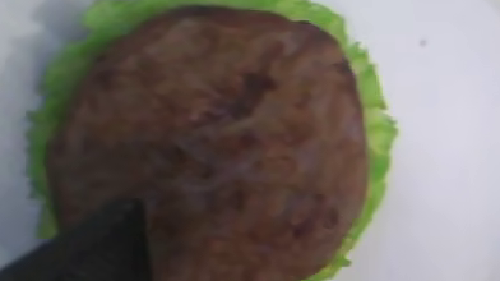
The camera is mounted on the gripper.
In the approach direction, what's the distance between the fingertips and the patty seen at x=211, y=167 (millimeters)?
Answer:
41
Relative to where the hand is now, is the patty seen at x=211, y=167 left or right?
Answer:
left
